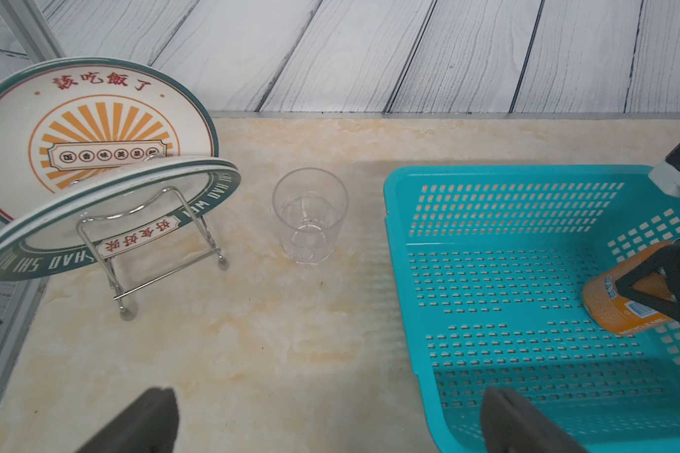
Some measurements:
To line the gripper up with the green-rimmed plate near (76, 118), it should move twenty-one centimetres left and two centimetres up.
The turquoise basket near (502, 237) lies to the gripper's right.
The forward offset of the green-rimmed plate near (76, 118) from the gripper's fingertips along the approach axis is twenty-two centimetres.
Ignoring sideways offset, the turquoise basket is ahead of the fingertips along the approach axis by thirty-one centimetres.
